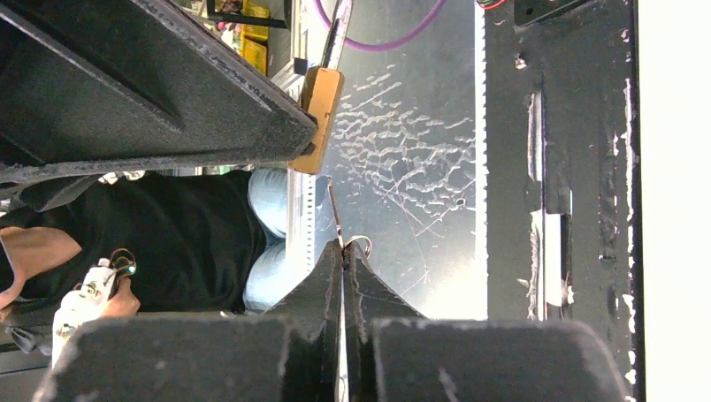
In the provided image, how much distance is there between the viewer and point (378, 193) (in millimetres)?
489

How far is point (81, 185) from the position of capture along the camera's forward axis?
154 millimetres

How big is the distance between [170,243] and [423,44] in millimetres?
728

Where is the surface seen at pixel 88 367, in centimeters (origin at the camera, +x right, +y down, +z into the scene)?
(-2.2, 1.4, 3.1)

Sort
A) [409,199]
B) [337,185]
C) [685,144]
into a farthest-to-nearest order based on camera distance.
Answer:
[337,185], [409,199], [685,144]

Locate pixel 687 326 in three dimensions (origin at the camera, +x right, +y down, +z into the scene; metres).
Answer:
(0.197, 0.074, 0.228)

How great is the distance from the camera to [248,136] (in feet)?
0.34

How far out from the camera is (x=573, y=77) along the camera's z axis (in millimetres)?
289

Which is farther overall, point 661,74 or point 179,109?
point 661,74

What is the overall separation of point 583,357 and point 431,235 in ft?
1.25

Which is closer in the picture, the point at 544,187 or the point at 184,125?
the point at 184,125

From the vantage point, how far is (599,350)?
0.03m

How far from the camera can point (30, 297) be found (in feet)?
2.65

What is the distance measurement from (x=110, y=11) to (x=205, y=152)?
0.04 metres

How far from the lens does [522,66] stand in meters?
0.32

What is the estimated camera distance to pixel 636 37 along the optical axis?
258 millimetres

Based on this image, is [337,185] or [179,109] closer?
[179,109]

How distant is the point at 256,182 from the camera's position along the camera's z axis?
37.07 inches

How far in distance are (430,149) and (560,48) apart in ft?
0.50

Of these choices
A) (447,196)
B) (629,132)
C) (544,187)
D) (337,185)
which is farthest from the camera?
(337,185)

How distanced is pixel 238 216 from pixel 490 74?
73.1cm

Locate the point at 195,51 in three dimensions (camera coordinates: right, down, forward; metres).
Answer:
(-0.041, -0.038, 0.097)
